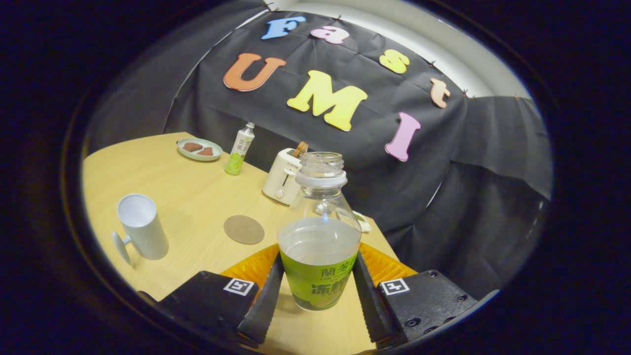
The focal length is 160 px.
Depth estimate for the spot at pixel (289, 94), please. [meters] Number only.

0.662

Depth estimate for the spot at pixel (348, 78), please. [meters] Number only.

0.670

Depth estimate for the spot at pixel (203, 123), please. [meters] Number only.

0.635

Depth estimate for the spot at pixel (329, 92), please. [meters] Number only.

0.687

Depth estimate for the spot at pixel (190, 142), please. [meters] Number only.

0.527

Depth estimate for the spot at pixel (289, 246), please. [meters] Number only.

0.097

